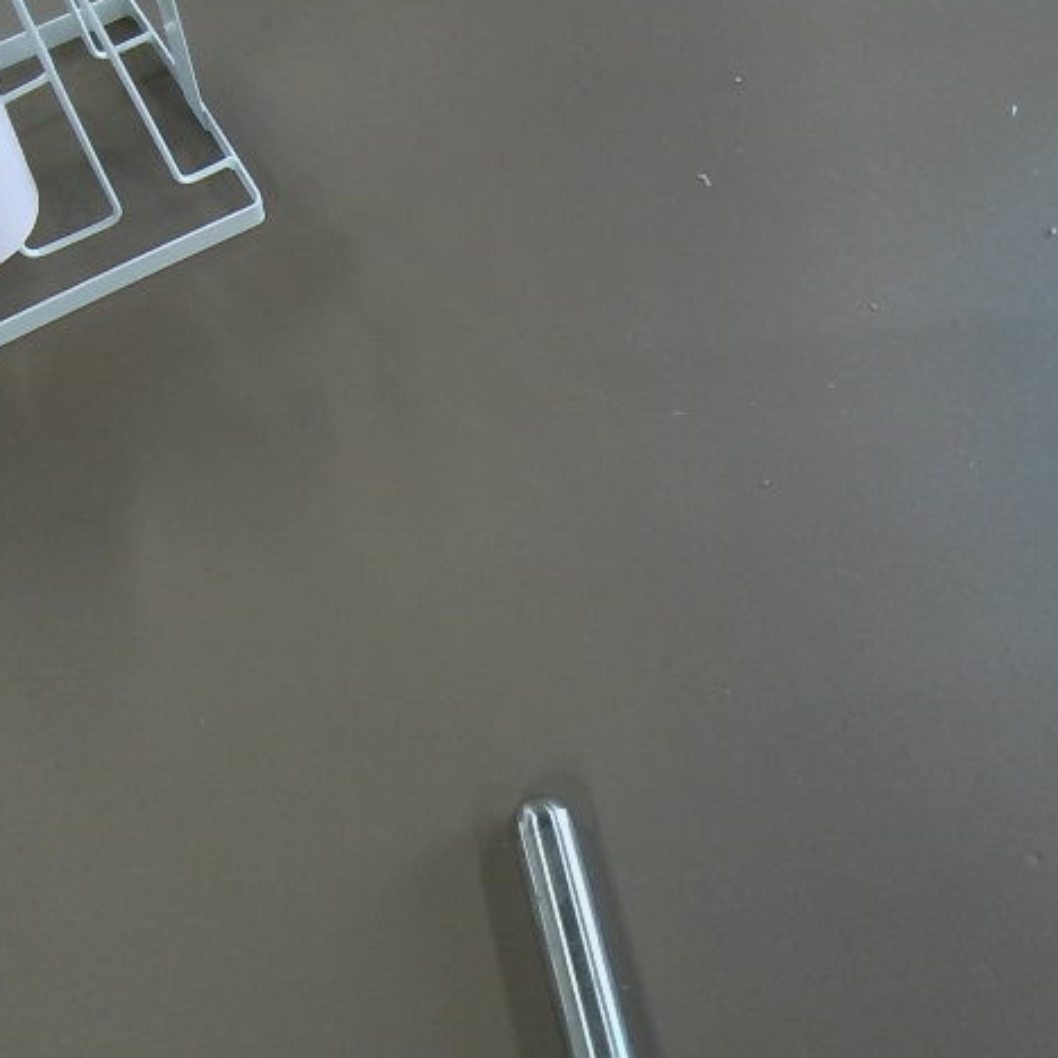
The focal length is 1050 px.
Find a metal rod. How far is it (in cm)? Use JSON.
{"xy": [565, 909], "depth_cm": 39.2}
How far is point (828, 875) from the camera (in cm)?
41.8
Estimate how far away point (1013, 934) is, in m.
0.420
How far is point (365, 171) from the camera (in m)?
0.489
